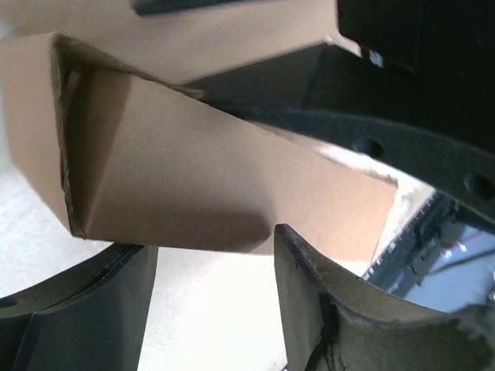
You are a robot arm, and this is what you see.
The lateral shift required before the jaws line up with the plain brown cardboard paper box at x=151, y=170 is 1.7 cm to the left.
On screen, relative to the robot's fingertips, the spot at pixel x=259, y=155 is higher.
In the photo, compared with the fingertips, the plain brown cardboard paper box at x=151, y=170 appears higher.
